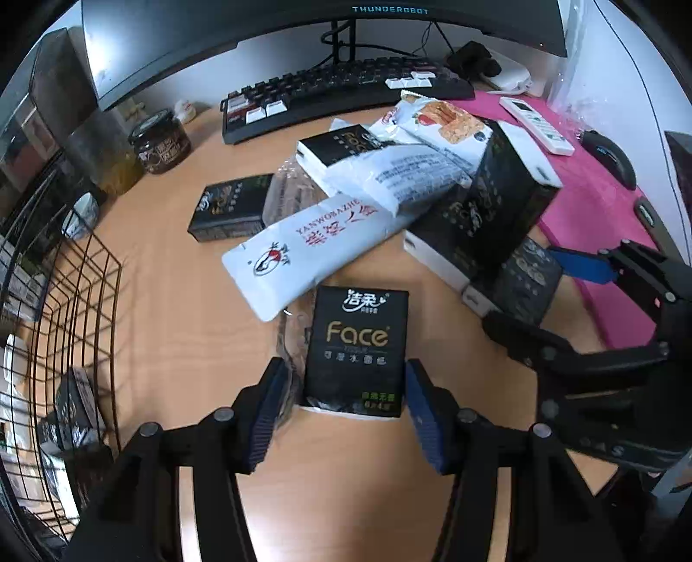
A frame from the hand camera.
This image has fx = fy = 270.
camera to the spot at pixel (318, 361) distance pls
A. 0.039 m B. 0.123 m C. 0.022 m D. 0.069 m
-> B.
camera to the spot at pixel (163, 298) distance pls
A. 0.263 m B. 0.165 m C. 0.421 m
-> B.
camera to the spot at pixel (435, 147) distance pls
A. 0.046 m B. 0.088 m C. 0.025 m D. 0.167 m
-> D.
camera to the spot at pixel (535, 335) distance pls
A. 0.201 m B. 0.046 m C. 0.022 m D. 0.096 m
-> D.
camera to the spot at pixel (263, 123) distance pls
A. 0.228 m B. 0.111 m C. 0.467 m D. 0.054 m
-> A.
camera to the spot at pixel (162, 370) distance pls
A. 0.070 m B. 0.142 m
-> B.
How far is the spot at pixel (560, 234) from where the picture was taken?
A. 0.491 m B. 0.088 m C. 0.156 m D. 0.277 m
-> C.
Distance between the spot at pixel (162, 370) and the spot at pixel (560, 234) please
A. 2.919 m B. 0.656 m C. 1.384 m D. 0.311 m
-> D.
